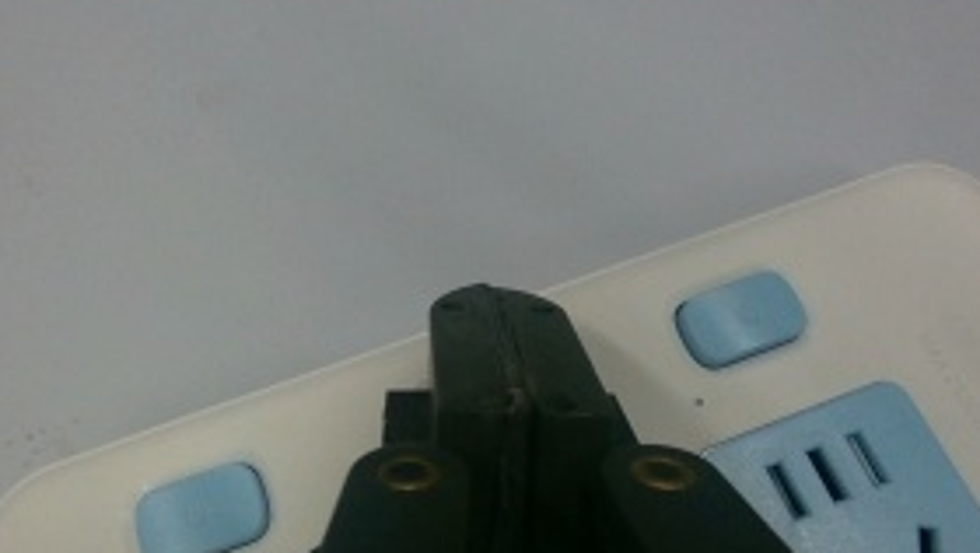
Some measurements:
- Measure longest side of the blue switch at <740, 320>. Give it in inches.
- Somewhere around 0.7 inches.
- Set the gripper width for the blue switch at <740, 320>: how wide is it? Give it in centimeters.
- Just about 1.1 centimeters.
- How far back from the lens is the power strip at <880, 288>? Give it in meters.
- The depth is 0.115 meters.
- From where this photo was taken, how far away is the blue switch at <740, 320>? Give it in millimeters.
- The depth is 112 millimeters.
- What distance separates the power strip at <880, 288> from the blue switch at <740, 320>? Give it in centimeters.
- approx 2.3 centimeters
